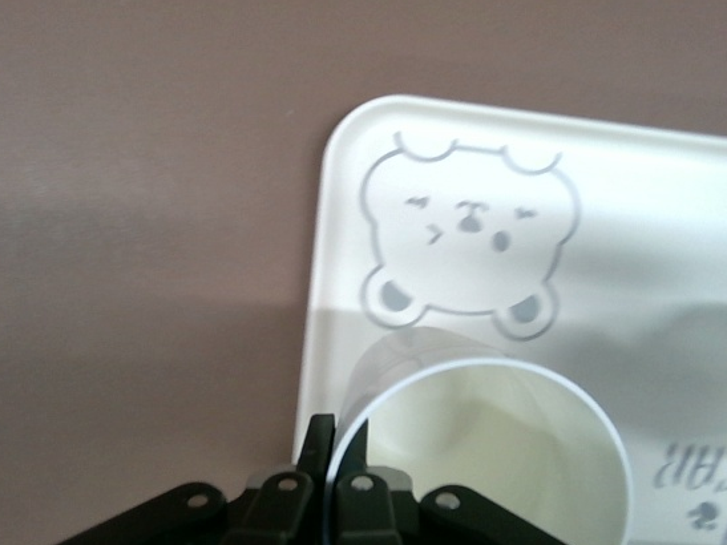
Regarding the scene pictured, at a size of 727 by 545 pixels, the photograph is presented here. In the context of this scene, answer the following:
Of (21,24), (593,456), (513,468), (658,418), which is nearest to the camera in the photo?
(593,456)

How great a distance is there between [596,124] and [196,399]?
223mm

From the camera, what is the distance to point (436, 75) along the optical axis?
0.236 m

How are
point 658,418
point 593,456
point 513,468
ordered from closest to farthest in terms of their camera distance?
1. point 593,456
2. point 513,468
3. point 658,418

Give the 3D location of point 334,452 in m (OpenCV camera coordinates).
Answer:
(-0.008, 0.047, 0.134)

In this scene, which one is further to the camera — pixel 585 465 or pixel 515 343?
pixel 515 343

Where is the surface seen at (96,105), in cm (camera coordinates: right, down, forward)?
(-11.8, -7.4, 22.8)

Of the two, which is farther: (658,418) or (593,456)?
(658,418)

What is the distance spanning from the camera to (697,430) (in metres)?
0.255

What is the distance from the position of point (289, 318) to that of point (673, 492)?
212mm

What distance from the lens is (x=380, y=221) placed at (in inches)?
9.26

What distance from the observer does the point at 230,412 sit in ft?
0.791

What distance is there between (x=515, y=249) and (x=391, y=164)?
0.070 metres

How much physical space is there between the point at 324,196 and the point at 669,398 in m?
0.196

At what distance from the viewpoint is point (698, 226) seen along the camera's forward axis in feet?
0.808

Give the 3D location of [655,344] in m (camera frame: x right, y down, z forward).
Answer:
(0.144, 0.036, 0.250)

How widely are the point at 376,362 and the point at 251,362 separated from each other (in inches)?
2.91

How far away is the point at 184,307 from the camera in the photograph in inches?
9.30

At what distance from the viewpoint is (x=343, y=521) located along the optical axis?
10.6cm

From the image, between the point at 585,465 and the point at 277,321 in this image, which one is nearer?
the point at 585,465

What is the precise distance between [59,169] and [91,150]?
0.64 inches

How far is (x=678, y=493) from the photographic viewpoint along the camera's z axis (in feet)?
0.843

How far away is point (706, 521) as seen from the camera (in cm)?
25.9
